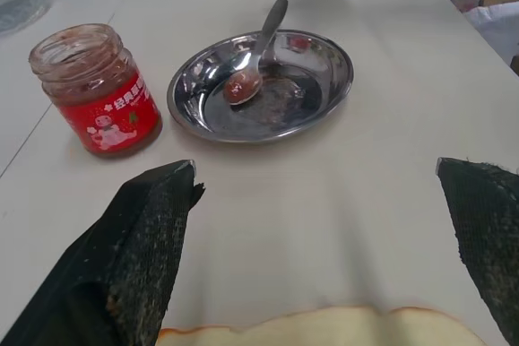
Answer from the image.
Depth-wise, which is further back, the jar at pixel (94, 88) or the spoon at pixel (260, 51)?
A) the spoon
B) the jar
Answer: A
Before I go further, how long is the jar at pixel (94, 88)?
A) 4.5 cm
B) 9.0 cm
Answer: B
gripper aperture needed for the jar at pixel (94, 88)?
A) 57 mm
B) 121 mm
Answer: A
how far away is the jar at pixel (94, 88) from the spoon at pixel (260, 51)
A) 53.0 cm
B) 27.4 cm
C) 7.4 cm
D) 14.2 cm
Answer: D
